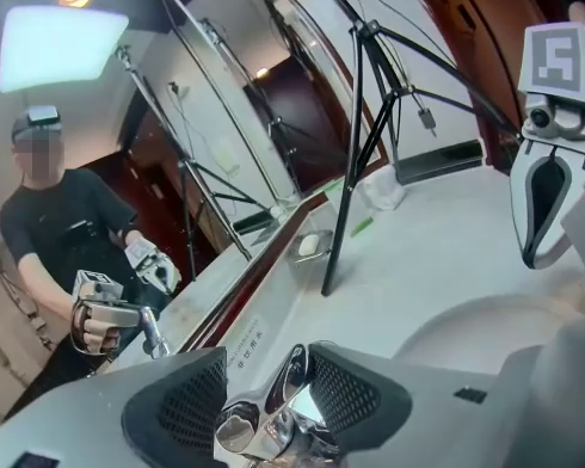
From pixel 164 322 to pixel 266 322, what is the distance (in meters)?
0.498

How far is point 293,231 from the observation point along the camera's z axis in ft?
1.295

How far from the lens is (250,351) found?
0.219 m

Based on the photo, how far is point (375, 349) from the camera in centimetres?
20.0

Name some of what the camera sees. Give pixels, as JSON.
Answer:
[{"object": "pale countertop", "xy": [436, 250]}, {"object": "chrome faucet handle", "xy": [289, 379]}, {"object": "mirror", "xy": [185, 192]}]

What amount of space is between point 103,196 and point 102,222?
4.78 inches

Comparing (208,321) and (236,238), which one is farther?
(236,238)

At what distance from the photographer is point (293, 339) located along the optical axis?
0.865ft

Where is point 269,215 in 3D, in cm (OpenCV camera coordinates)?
(-10.5, -8.6, 82.0)

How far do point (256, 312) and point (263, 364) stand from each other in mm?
86

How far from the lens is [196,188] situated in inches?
19.65

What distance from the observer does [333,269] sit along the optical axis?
0.317m

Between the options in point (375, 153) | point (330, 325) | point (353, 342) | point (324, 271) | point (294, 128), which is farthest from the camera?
point (294, 128)

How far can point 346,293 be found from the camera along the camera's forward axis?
12.40 inches

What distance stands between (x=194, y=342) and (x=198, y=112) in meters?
0.964

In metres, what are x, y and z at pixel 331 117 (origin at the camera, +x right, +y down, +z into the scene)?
(0.164, -0.468, 0.674)

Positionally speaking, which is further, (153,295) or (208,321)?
(153,295)

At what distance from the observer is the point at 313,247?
1.096ft
